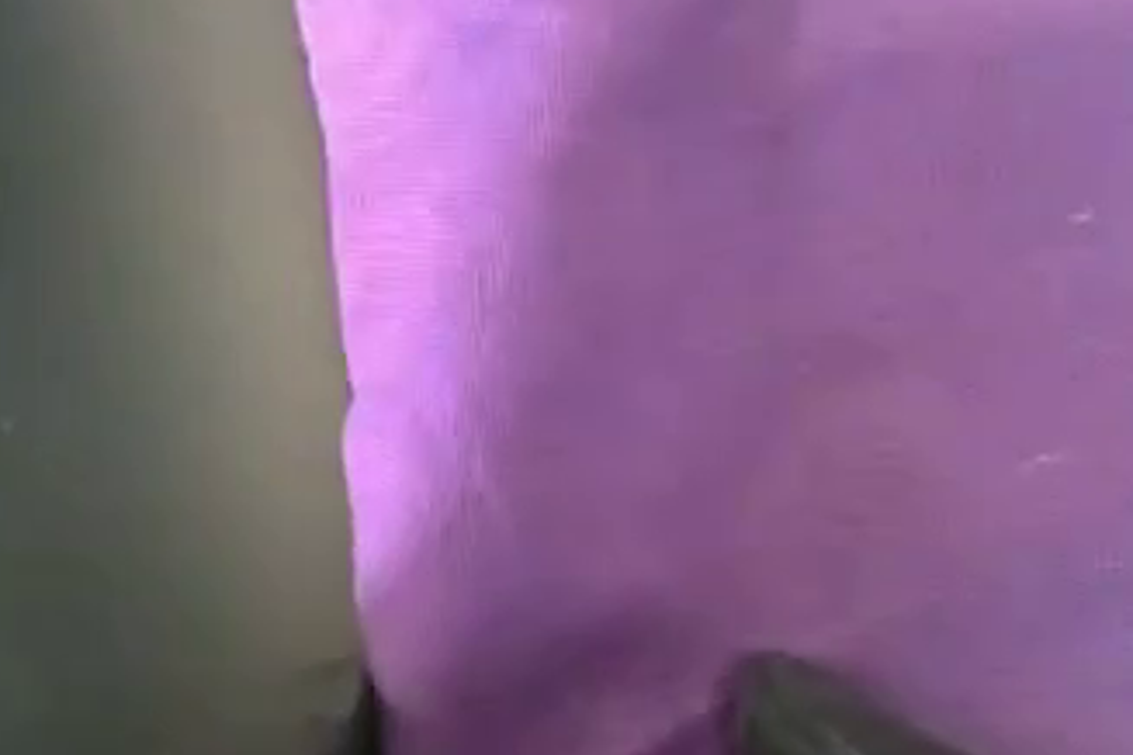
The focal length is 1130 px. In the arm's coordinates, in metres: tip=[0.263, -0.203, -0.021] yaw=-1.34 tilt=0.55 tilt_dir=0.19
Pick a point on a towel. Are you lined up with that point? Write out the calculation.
Towel: pixel (912, 334)
Where the gripper would land: (569, 711)
Offset right in the picture ≈ 0.030 m
Offset up in the picture ≈ 0.033 m
Picture right, in the arm's axes = (cos(yaw), sin(yaw)) = (cos(-1.34), sin(-1.34)) = (0.229, -0.973)
Picture up, in the arm's axes = (-sin(yaw), cos(yaw)) = (0.973, 0.229)
Move = offset right × picture right + offset up × picture up = 0.030 × (0.229, -0.973) + 0.033 × (0.973, 0.229) = (0.039, -0.022) m
Target = tip + move = (0.263, -0.203) + (0.039, -0.022) = (0.302, -0.225) m
Distance to move = √(0.039² + (-0.022)²) = 0.045 m
Lined up (within 0.02 m)? 0.045 ≥ 0.02, so no
